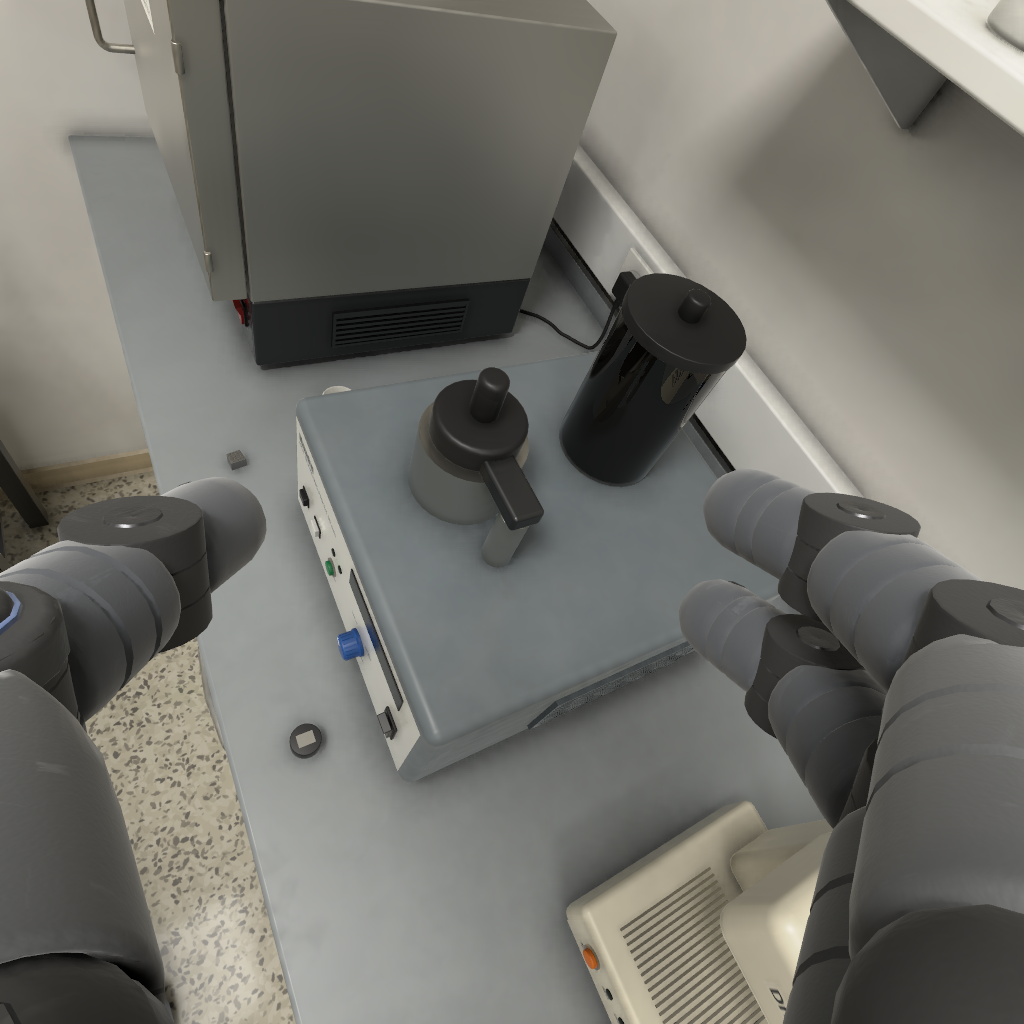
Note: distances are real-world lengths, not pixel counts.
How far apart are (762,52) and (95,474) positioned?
5.625 feet

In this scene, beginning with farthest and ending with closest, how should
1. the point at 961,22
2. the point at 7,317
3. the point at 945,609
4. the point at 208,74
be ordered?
1. the point at 7,317
2. the point at 208,74
3. the point at 961,22
4. the point at 945,609

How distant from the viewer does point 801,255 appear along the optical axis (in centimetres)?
75.9

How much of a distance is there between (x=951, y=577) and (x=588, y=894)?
1.979 ft

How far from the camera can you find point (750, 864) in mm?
566

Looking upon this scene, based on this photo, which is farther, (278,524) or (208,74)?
(278,524)

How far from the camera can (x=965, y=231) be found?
607 mm

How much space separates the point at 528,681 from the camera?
513mm

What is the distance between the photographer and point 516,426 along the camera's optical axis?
20.66 inches

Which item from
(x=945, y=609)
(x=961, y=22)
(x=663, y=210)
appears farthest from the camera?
(x=663, y=210)

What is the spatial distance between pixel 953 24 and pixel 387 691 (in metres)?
0.615

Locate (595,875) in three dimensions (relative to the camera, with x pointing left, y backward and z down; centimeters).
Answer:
(-8.4, -62.4, 36.7)

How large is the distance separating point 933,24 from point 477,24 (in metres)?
0.404

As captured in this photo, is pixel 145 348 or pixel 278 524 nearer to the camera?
pixel 278 524

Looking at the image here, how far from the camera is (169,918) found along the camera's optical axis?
47.60 inches

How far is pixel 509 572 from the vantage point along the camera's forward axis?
1.848ft

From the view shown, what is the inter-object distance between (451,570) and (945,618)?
1.571ft

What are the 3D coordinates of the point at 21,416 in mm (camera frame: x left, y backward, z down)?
(1105, -1392, -215)

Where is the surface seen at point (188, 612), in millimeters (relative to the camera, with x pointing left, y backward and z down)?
(64, -123, 20)

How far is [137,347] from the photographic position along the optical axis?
0.813 meters

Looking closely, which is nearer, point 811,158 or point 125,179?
point 811,158

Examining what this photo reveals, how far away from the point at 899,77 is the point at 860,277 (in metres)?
0.198

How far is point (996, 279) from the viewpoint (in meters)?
0.595
